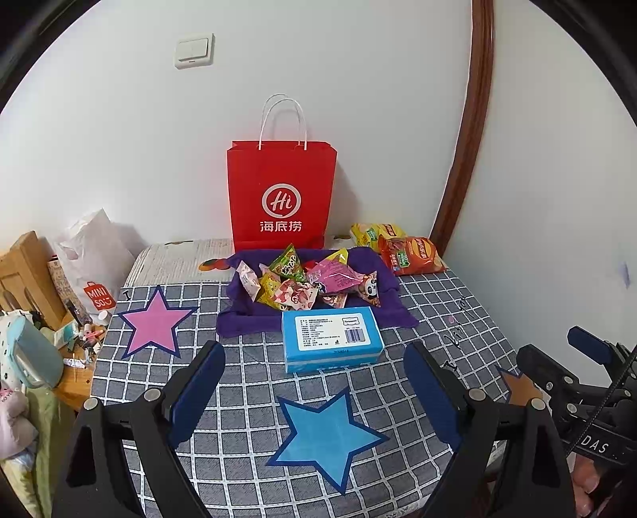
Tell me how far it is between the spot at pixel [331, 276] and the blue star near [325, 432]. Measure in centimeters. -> 27.6
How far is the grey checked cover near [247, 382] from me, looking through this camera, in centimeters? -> 35.1
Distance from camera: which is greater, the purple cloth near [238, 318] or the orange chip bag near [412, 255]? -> orange chip bag
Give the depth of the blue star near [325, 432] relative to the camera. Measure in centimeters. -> 29.9
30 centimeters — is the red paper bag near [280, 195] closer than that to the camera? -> no
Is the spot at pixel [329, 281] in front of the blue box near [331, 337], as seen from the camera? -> no
